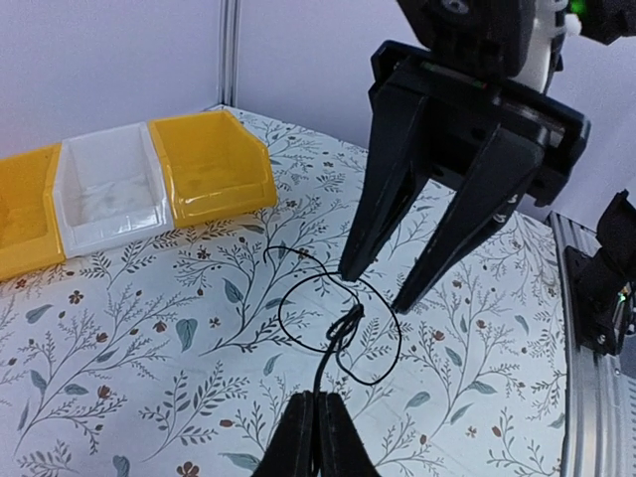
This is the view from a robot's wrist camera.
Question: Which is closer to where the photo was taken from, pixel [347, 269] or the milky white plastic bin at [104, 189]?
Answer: pixel [347, 269]

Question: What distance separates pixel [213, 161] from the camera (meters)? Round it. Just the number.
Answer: 0.48

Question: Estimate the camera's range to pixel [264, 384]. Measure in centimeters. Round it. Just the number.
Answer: 25

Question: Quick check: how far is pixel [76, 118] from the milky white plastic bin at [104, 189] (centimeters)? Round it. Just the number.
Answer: 15

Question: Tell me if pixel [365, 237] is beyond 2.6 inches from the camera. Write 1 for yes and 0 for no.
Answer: 1

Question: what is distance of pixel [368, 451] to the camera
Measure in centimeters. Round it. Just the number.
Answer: 21

